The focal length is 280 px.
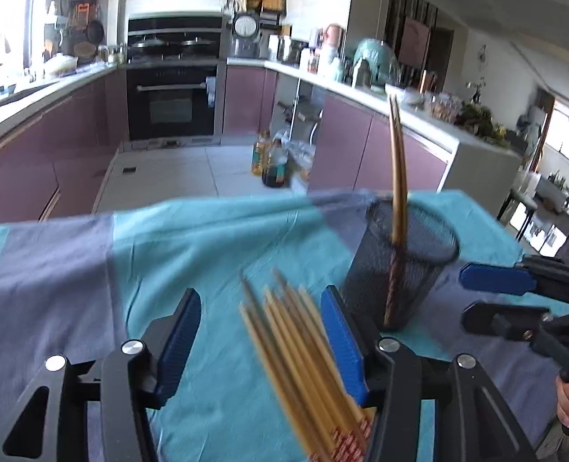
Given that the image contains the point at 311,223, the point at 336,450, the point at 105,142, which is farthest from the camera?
the point at 105,142

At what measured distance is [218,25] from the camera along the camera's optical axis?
1.948 m

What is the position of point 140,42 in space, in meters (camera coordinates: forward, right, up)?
(1.693, -1.170, 1.586)

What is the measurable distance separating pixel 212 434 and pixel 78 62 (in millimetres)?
2688

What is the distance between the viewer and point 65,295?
177 millimetres

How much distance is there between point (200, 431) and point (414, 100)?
1.239 m

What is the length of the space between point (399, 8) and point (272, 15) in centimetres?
172.9

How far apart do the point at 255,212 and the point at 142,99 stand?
2.103 meters

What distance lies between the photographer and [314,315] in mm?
225

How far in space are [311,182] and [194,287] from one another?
1438 mm

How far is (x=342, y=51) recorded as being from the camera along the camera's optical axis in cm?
150.8

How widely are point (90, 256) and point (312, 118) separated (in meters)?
1.582

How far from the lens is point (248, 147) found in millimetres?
2353

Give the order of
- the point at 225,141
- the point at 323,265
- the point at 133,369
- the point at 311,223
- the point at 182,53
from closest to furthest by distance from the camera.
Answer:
the point at 133,369 → the point at 323,265 → the point at 311,223 → the point at 182,53 → the point at 225,141

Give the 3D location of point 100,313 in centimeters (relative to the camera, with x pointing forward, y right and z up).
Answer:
(18.0, -14.6, -6.8)

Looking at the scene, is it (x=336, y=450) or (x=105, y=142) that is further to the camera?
(x=105, y=142)

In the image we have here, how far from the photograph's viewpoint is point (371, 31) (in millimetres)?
1463

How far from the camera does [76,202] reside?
99.2cm

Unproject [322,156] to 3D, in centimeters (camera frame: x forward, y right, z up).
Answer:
(144.8, 20.7, 39.9)

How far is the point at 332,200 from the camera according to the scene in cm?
36.9

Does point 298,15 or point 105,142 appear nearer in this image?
point 105,142

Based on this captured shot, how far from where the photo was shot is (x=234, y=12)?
194.7 cm

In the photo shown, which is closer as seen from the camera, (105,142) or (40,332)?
(40,332)
